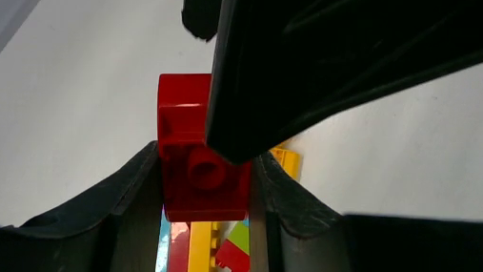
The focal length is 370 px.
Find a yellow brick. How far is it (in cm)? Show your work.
Location: (204, 232)
Endpoints: (188, 255), (214, 256)
Apparent size = √((214 − 188)² + (256 − 255)²) = 26 px
Actual size ≈ 2.3 cm
Distance = focal length × actual size / apparent size = 370 × 2.3 / 26 = 32.7 cm
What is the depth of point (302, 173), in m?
0.364
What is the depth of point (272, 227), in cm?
7.3
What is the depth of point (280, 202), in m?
0.087
